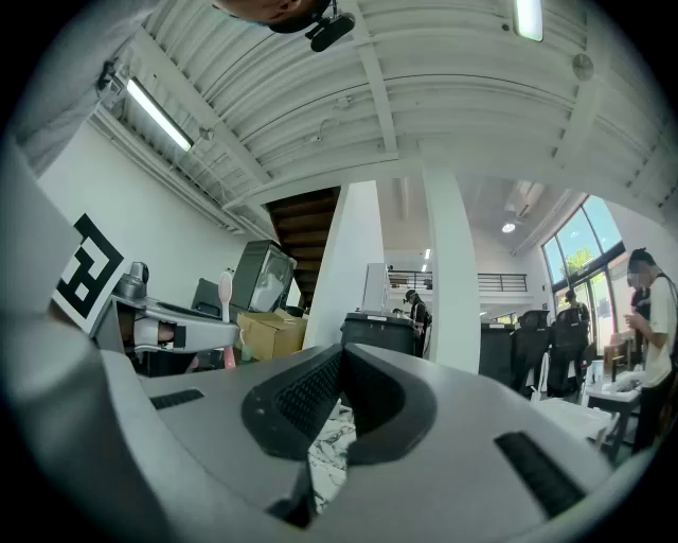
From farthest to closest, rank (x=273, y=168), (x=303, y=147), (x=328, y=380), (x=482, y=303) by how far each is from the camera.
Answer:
(x=482, y=303), (x=273, y=168), (x=303, y=147), (x=328, y=380)

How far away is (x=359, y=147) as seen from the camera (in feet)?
4.69

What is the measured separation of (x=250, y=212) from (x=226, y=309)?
3036 millimetres

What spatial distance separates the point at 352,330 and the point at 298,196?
193.1 cm

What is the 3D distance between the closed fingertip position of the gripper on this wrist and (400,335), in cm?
106.1

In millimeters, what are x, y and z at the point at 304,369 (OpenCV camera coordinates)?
(-20, 52, 72)

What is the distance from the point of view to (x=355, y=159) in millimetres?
1355

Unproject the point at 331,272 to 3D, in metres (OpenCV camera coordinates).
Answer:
(-0.106, 0.042, 1.284)

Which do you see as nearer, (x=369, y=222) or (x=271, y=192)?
(x=271, y=192)

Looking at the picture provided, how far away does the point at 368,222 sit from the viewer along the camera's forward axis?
236.9 cm

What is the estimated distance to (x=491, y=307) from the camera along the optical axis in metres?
4.35

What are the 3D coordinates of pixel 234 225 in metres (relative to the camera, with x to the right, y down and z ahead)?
(-2.131, -0.807, 2.709)

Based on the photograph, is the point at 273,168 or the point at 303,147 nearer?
the point at 303,147

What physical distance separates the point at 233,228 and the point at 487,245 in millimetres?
8016

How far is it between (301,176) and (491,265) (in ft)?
22.15

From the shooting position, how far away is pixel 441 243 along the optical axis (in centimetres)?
81.4

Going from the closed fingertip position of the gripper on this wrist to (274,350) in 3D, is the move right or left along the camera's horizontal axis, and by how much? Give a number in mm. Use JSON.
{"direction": "left", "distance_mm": 442}

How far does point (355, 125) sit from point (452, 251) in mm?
1401

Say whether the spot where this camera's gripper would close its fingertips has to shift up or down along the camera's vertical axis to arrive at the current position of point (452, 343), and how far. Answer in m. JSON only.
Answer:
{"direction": "down", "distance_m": 0.297}

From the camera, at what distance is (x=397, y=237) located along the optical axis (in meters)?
5.91

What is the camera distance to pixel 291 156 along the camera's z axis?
5.310 ft

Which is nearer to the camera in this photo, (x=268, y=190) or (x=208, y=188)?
(x=268, y=190)

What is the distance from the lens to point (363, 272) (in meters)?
2.21

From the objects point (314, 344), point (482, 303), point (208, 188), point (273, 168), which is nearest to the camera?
point (314, 344)

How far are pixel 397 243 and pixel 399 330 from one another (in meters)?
5.45

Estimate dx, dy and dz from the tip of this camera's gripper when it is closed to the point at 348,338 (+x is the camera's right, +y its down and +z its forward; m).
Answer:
(0.035, 0.473, 1.002)

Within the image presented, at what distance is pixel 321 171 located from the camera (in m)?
1.52
